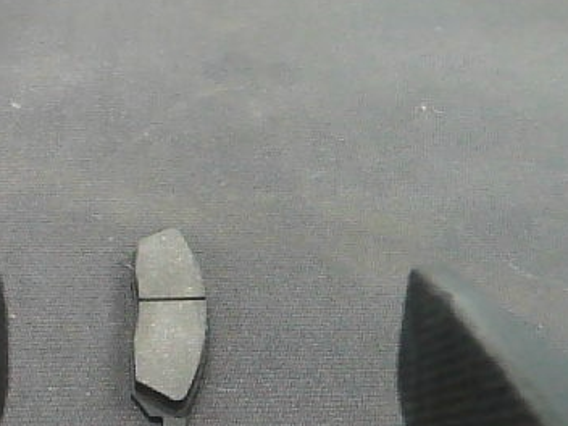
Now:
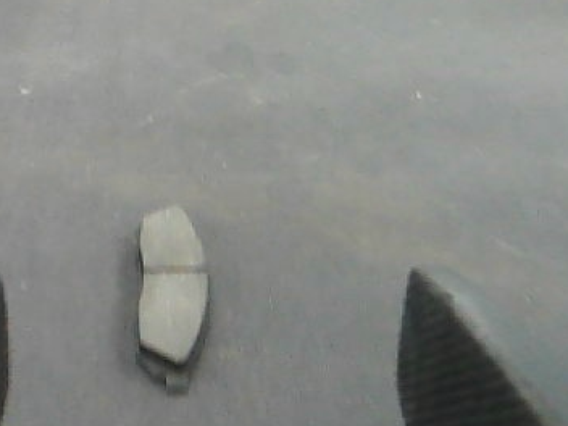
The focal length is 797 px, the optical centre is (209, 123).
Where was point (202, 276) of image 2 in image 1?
[201, 305]
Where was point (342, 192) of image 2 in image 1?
[346, 212]
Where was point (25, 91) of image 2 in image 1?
[15, 105]
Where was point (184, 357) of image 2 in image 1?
[182, 394]
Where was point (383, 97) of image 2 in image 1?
[387, 110]
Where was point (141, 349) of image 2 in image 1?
[136, 386]
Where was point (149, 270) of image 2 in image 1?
[144, 298]
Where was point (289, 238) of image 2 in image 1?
[291, 261]
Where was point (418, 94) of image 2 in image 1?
[423, 106]
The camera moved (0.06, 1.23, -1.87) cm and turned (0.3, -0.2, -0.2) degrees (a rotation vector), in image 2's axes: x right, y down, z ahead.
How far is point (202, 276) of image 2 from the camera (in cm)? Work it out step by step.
In image 1: (201, 305)
Lens distortion: small
Corrected for the turn = (201, 305) rotated by (-0.3, 0.2, 0.2) degrees = (203, 309)
Parallax in y = 309 − 276 = 33 px
Pixels from centre = 309 − 123 = 186 px
Depth = (focal length × move down − pixels from centre × move ahead) / parallax = (797 × 1.23 − 186 × (-1.87)) / 33 = (980.31 − (-347.82)) / 33 = 1328.13 / 33 = 40.2 cm
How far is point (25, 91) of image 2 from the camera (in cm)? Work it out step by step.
In image 1: (15, 105)
Lens distortion: small
Corrected for the turn = (15, 105) rotated by (-0.3, 0.2, 0.2) degrees = (18, 109)
Parallax in y = 109 − 91 = 18 px
Pixels from centre = 109 − 123 = -14 px
Depth = (focal length × move down − pixels from centre × move ahead) / parallax = (797 × 1.23 − (-14) × (-1.87)) / 18 = (980.31 − 26.18) / 18 = 954.13 / 18 = 53.0 cm
